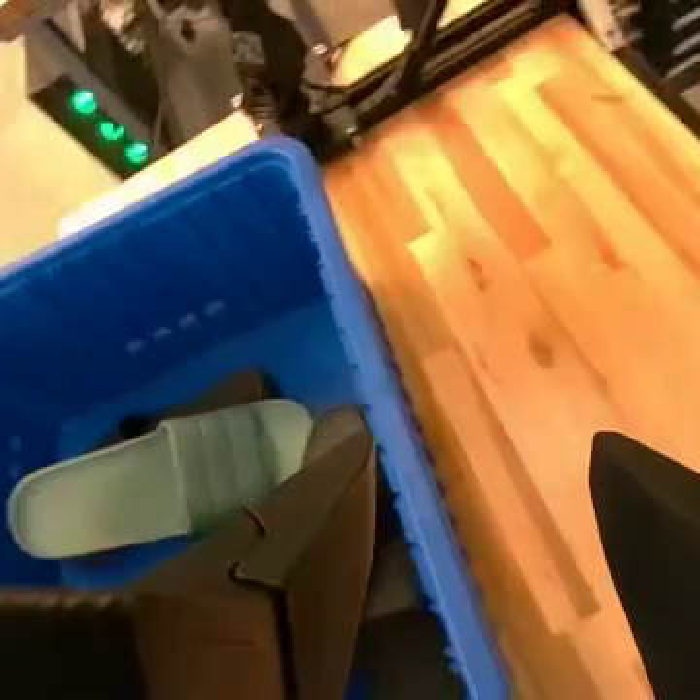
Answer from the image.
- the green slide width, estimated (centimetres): 10.0
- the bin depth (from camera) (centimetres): 60.6
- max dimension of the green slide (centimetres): 28.6
